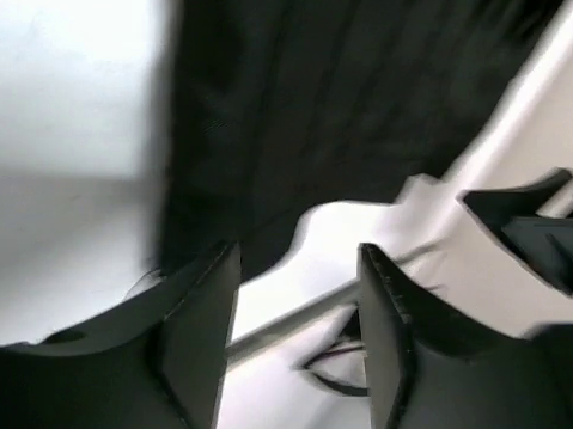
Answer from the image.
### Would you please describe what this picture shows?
It is a blurry close view of a large dark, fabric-like item against pale surfaces, with two gripper jaws at the bottom and some dark objects on the right.

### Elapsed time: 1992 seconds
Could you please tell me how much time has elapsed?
1992 seconds.

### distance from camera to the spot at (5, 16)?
3.9 in

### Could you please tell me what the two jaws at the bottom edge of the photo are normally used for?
They are normally used for gripping and holding objects.

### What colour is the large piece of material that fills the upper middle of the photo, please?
It is black.

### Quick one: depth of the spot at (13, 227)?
5.2 in

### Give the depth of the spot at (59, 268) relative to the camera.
6.2 in

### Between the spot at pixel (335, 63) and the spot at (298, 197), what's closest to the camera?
the spot at pixel (335, 63)

